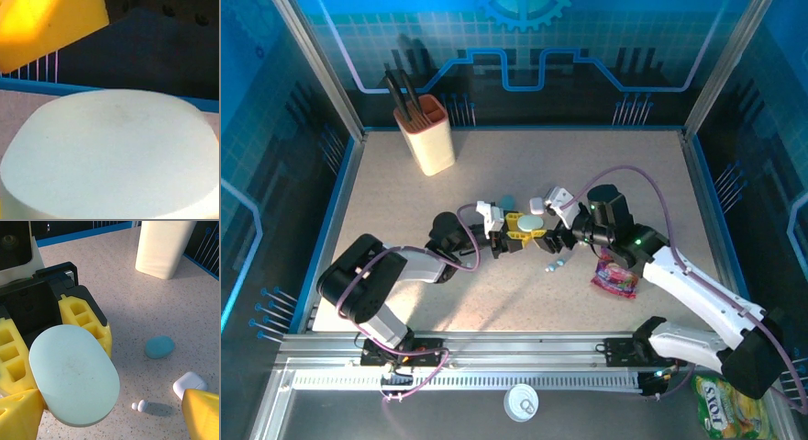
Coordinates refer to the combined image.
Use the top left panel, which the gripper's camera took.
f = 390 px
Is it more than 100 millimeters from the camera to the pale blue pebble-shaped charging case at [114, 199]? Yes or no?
no

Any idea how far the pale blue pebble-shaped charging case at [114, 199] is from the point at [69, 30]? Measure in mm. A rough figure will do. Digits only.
100

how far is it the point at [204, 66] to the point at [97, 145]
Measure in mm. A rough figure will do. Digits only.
648

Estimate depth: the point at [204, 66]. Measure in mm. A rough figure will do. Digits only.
690

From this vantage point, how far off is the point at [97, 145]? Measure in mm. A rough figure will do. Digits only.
71

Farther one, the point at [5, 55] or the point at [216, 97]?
point at [216, 97]

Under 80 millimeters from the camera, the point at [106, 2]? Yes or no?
no

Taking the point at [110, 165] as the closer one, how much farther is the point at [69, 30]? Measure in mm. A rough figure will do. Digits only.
81

